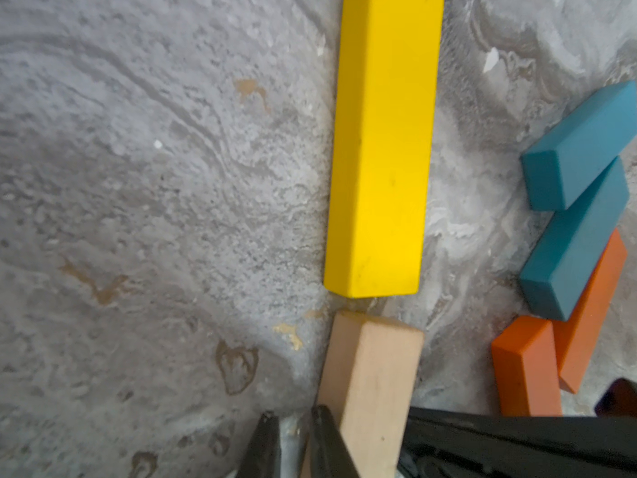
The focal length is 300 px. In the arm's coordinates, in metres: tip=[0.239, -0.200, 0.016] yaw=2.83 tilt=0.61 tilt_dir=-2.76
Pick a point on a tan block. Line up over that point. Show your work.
Tan block: at (366, 383)
Spot straight below the gripper: (290, 413)
Error right in the image ≈ 0.017 m
Error up in the image ≈ 0.013 m
Image right, in the arm's axes = (cos(yaw), sin(yaw)) = (cos(2.83), sin(2.83)) = (-0.952, 0.307)
Image up, in the arm's axes = (-sin(yaw), cos(yaw)) = (-0.307, -0.952)
Move = error right * image right + error up * image up = 0.017 * (-0.952, 0.307) + 0.013 * (-0.307, -0.952) = (-0.020, -0.007) m
New position = tip + move = (0.239, -0.200) + (-0.020, -0.007) = (0.219, -0.207) m
Distance to move = sqrt((-0.020)^2 + (-0.007)^2) = 0.021 m
Already lined up (within 0.02 m)? 0.021 >= 0.02, so no
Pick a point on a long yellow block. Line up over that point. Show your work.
Long yellow block: at (381, 134)
Spot straight below the gripper: (290, 413)
Error right in the image ≈ 0.022 m
Error up in the image ≈ 0.081 m
Image right, in the arm's axes = (cos(yaw), sin(yaw)) = (cos(2.83), sin(2.83)) = (-0.952, 0.307)
Image up, in the arm's axes = (-sin(yaw), cos(yaw)) = (-0.307, -0.952)
Move = error right * image right + error up * image up = 0.022 * (-0.952, 0.307) + 0.081 * (-0.307, -0.952) = (-0.046, -0.070) m
New position = tip + move = (0.239, -0.200) + (-0.046, -0.070) = (0.193, -0.270) m
Distance to move = sqrt((-0.046)^2 + (-0.070)^2) = 0.084 m
Already lined up (within 0.02 m)? 0.084 >= 0.02, so no
